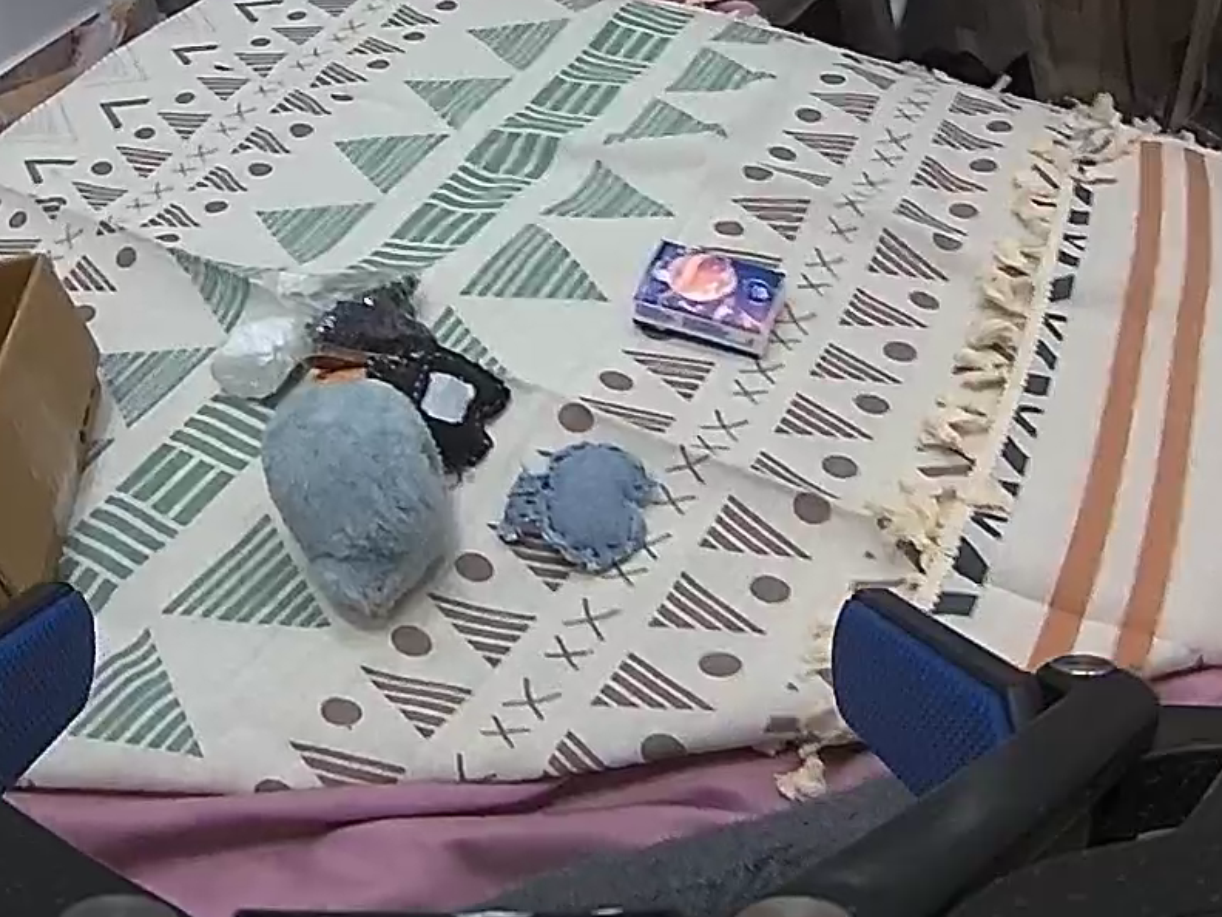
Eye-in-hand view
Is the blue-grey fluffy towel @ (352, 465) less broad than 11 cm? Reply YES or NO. YES
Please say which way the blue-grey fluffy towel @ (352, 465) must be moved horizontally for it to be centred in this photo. right
